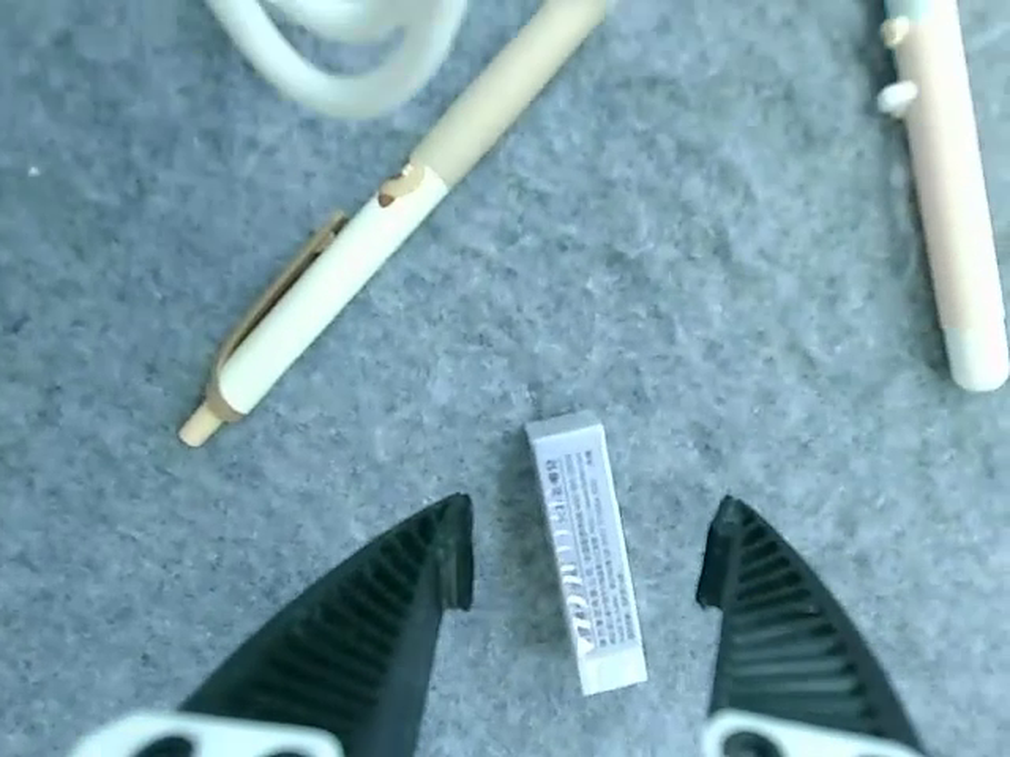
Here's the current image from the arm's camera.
(1) Longest side of the small eraser at pixel (584, 552) — how long? (in centimetres) A rough figure will do. Use a full sentence.
Solution: In real life, the small eraser at pixel (584, 552) is about 6 cm long.
(2) In this image, is the small eraser at pixel (584, 552) narrower than 4 cm?
Solution: Yes.
